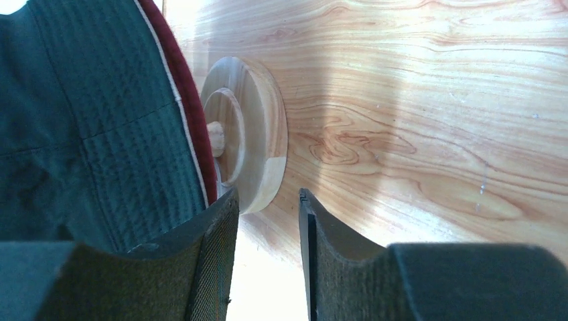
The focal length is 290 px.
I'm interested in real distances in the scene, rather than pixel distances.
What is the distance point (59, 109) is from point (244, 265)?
0.240 m

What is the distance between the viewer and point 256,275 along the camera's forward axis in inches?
11.63

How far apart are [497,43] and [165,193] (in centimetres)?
16.1

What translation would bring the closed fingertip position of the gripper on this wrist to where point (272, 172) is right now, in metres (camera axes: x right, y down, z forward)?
(-0.001, -0.008, 0.085)

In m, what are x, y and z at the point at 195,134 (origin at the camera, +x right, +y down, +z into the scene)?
(-0.042, -0.012, 0.139)

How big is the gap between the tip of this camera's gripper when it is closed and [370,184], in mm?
66

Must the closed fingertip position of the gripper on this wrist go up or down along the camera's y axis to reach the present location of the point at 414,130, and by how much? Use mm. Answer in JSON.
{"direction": "up", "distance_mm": 35}

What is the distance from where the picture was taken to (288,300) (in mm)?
254

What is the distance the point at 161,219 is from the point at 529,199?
0.528ft

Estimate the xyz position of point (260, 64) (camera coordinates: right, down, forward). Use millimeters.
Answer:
(-19, -84, 257)

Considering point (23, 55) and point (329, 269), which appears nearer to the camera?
point (329, 269)

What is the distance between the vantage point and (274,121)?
0.751ft

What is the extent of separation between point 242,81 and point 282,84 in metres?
0.037

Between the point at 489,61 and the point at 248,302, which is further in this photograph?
the point at 248,302

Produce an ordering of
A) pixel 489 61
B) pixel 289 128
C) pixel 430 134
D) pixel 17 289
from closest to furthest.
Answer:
1. pixel 17 289
2. pixel 489 61
3. pixel 430 134
4. pixel 289 128

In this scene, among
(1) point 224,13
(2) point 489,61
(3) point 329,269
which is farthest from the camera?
(1) point 224,13

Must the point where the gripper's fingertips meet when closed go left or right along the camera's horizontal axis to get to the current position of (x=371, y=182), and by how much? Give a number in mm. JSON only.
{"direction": "right", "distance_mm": 60}

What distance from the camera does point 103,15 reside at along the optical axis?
135 millimetres

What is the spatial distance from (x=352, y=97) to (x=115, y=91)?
0.431 ft

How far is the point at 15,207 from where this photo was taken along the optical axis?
12.7 cm

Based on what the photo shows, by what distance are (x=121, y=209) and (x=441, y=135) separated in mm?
159

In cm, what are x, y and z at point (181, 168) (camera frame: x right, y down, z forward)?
(-4.8, 0.5, 13.8)

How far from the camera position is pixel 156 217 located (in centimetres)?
14.1

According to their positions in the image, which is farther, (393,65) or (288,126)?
(288,126)

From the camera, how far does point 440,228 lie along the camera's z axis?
0.143 metres

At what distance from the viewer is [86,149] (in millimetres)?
135

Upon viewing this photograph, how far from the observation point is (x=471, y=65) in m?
0.126
